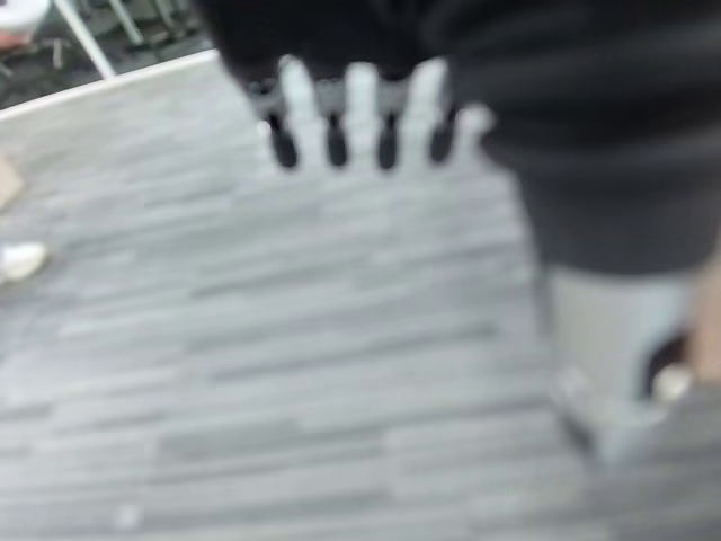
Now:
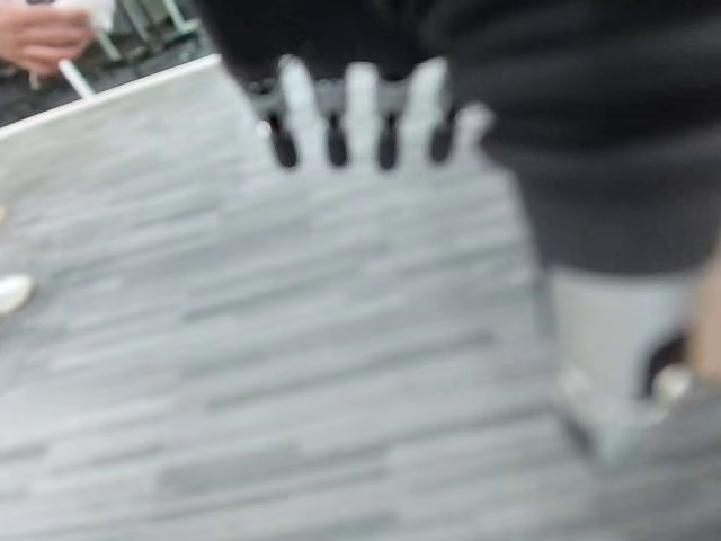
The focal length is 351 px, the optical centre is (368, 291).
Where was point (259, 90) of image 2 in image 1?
on the gripper
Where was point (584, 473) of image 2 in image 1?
[576, 465]
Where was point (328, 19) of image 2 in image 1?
moved
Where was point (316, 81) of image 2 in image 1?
on the gripper
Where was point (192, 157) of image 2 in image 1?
[208, 141]
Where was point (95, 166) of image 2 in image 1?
[113, 144]
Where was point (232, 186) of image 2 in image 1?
[247, 171]
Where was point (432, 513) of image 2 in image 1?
[423, 493]
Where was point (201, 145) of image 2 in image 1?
[218, 130]
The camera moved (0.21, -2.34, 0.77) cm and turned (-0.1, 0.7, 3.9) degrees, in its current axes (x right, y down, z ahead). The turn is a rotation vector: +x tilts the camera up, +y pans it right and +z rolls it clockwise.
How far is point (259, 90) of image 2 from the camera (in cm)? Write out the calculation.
In image 1: it moves with the camera, so can't triangulate
Estimated depth ≈ 15.1 cm
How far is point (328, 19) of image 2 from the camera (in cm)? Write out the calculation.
In image 1: it moved, so can't triangulate
Estimated depth ≈ 12.6 cm
